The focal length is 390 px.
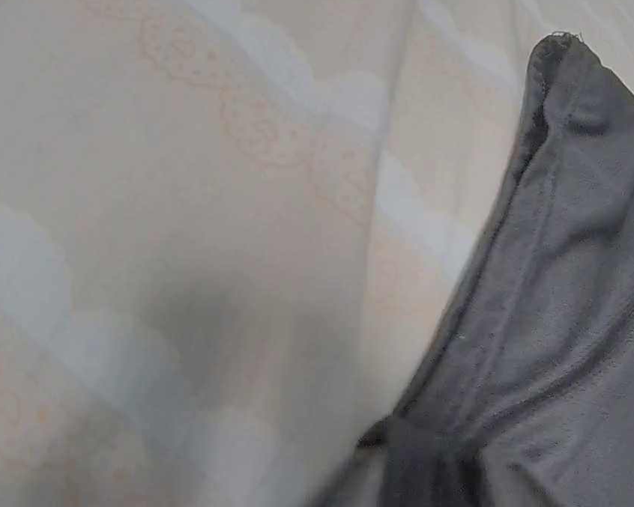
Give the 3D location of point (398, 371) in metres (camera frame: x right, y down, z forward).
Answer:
(0.018, 0.027, 0.086)

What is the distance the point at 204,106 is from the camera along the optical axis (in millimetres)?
90

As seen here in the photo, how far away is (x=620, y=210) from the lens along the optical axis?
0.125m

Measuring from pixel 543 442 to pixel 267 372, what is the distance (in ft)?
0.238

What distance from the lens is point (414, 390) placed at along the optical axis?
3.36 inches

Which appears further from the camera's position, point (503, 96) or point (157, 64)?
point (503, 96)

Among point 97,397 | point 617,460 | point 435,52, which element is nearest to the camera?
point 97,397

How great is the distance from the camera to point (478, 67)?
0.129m

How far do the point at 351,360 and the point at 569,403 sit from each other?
6.8 centimetres

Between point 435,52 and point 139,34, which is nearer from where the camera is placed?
point 139,34

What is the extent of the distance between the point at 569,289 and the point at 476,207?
0.135 ft

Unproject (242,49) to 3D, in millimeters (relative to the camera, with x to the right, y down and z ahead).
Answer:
(-22, -53, 98)

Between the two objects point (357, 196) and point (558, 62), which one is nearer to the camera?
point (357, 196)

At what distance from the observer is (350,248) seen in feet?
0.297

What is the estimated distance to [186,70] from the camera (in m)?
0.091

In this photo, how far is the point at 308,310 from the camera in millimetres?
83

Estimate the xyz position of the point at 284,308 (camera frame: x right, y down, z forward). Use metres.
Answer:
(-0.007, 0.011, 0.082)

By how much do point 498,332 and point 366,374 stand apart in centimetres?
4.0

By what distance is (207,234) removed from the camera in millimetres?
82

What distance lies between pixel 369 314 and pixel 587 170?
11.0cm

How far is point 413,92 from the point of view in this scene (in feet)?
0.371

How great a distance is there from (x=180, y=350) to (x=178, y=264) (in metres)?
0.016

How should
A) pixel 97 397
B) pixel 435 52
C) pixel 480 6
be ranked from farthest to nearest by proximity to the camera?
pixel 480 6 > pixel 435 52 > pixel 97 397
